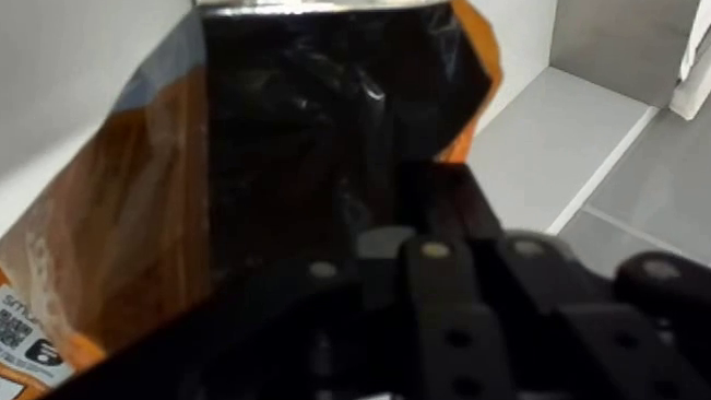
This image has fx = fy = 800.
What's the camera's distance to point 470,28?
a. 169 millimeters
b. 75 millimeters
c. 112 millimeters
a
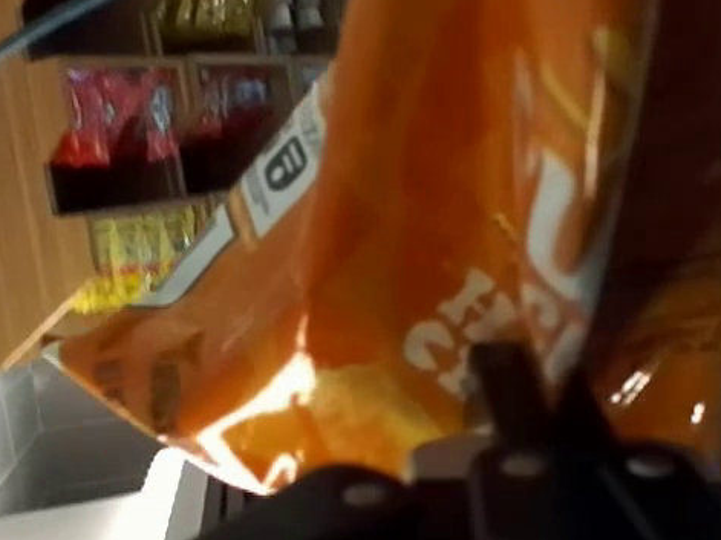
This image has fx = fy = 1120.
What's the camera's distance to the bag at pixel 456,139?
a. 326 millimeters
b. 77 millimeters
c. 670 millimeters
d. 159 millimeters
d
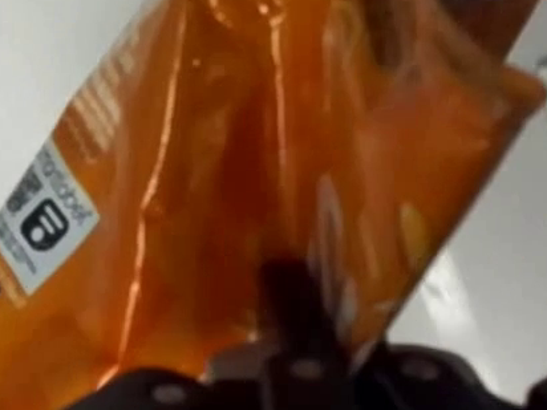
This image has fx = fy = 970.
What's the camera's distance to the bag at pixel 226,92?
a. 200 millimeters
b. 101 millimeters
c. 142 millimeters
c
